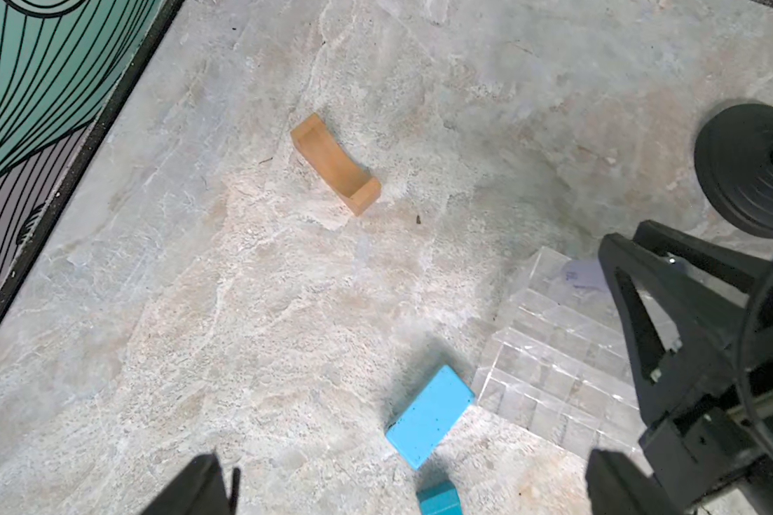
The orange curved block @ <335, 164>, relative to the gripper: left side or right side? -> left
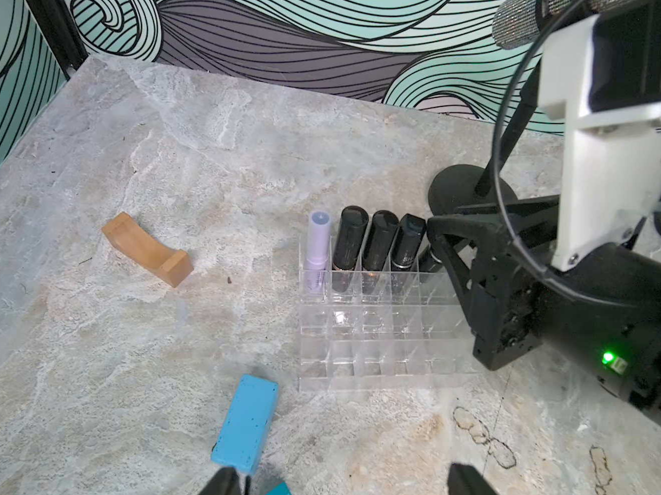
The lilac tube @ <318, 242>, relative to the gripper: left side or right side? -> left
